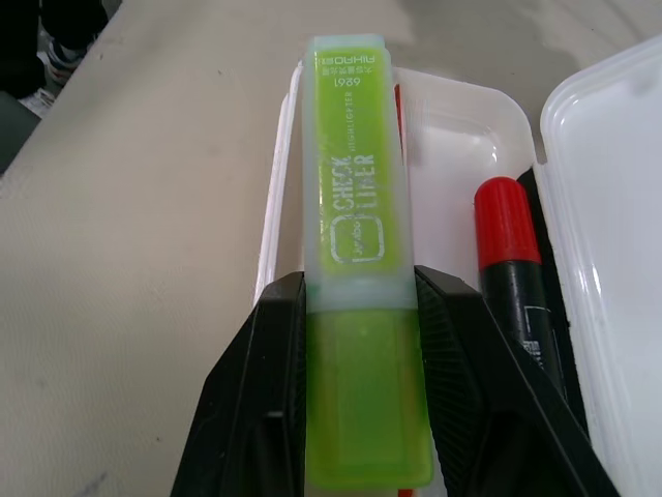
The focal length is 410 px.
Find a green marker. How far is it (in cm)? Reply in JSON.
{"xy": [368, 427], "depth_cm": 8.2}
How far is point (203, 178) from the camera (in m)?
0.135
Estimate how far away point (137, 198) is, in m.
0.130
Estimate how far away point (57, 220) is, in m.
0.123
